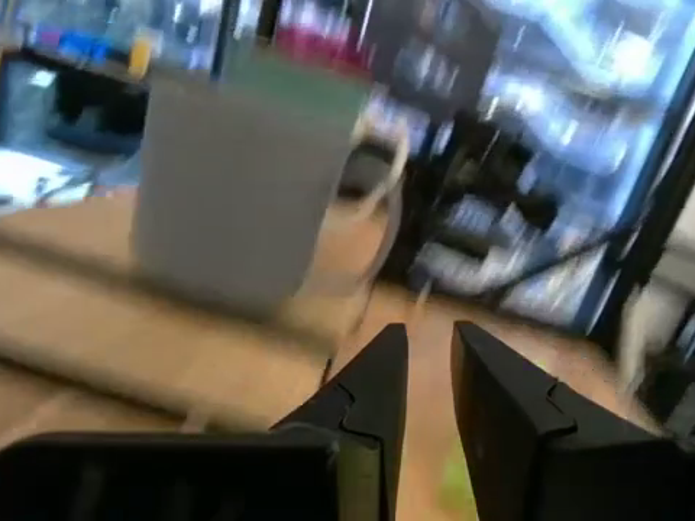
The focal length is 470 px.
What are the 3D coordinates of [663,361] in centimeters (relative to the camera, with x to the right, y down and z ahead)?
(54.6, 17.4, 75.8)

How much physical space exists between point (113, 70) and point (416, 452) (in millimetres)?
2254

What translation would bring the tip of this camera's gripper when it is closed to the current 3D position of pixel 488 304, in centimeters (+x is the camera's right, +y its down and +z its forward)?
(22.3, 5.6, 68.0)

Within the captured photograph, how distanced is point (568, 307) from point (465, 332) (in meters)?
0.781

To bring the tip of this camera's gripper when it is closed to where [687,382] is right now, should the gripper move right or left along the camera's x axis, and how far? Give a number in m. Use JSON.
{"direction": "right", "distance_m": 0.548}

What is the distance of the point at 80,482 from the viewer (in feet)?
0.120

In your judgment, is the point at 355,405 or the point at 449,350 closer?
the point at 355,405

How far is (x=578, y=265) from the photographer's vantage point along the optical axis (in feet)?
2.505

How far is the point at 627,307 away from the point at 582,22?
533mm

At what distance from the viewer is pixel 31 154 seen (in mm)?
2538

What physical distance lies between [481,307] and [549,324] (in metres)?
0.126

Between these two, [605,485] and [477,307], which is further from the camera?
[477,307]

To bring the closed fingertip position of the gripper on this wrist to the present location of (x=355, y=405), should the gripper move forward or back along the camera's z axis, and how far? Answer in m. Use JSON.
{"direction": "back", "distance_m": 0.042}

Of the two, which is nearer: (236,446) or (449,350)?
(236,446)

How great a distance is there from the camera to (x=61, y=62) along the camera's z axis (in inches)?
83.75

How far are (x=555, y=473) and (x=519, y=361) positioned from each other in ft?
0.097

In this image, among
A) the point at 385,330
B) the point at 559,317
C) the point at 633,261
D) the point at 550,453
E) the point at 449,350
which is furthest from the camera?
the point at 559,317

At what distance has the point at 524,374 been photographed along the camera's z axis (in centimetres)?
7.6

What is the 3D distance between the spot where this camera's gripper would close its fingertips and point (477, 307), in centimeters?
70.4

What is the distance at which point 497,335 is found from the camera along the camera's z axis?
0.714 meters

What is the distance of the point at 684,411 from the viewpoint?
2.419 feet

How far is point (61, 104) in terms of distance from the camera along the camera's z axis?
7.977ft

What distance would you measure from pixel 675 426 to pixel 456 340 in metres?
0.881

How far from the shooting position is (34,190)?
2430mm

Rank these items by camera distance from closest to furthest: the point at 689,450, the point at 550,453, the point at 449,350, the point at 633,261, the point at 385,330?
the point at 689,450 → the point at 550,453 → the point at 385,330 → the point at 449,350 → the point at 633,261

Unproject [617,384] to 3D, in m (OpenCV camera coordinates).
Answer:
(0.403, 0.185, 0.662)

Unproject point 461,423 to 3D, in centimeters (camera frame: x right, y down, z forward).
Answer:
(2.3, 3.3, 9.3)
